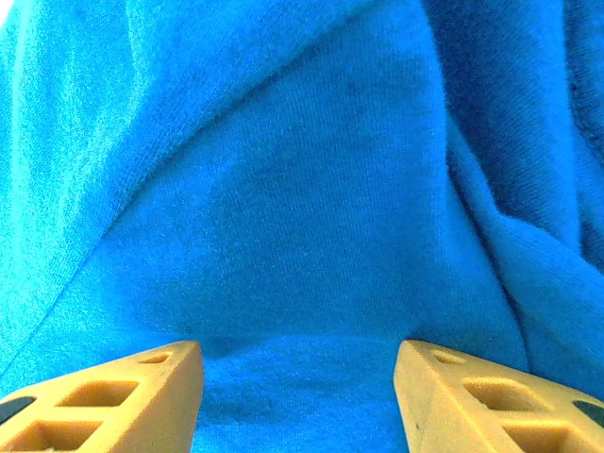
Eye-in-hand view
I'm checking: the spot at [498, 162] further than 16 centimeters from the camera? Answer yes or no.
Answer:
No
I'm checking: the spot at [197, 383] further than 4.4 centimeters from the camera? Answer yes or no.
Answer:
Yes
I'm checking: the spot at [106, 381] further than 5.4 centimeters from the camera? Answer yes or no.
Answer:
Yes
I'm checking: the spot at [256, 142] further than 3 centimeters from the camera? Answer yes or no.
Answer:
Yes
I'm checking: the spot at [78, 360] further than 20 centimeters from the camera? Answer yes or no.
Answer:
No
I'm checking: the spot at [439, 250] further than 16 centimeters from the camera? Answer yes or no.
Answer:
No
